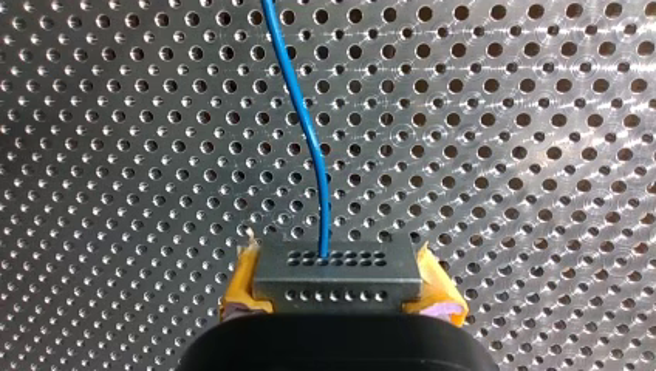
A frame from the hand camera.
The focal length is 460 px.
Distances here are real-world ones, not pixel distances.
A straight line from point (409, 122) to point (424, 228) would be 0.072 m long.
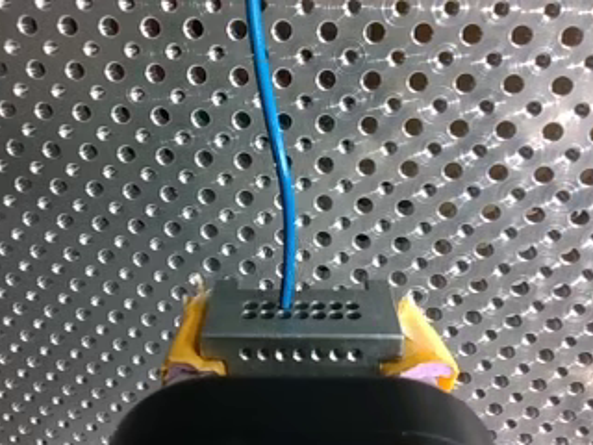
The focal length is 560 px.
A straight line from point (256, 184) to point (93, 136) would be 0.085 m long.
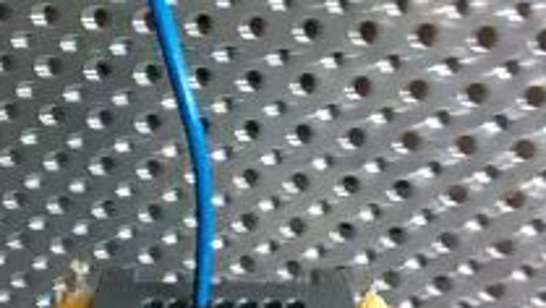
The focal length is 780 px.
A straight line from the table near (502, 137) to point (121, 165) would be 0.147 m long.
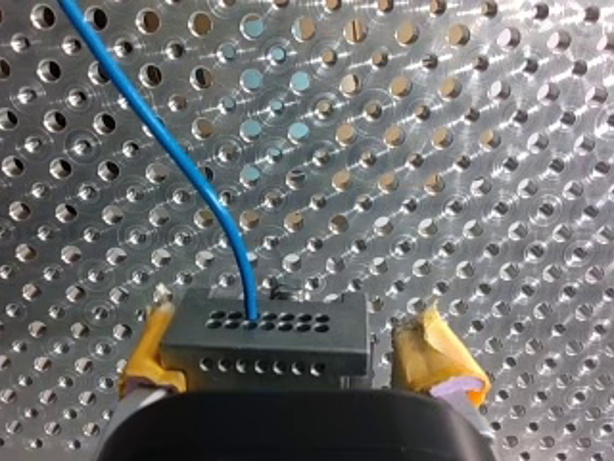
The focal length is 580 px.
A straight line from point (488, 166) to point (16, 317) would be 0.228 m long.
